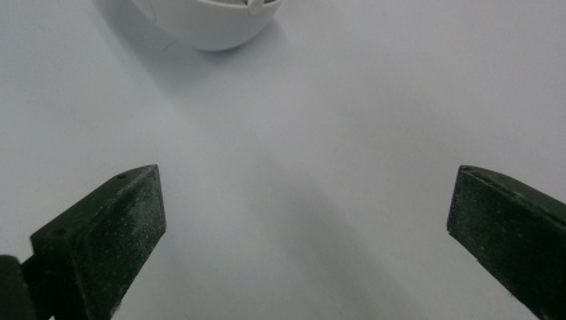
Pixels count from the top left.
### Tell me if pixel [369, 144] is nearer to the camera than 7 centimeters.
No.

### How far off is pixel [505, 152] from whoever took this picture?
Looks like 16.9 centimeters.

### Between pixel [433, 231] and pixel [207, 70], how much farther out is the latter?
It's 3.0 centimeters deeper.

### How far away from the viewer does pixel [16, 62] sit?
The camera is 18.0 centimeters from pixel [16, 62].

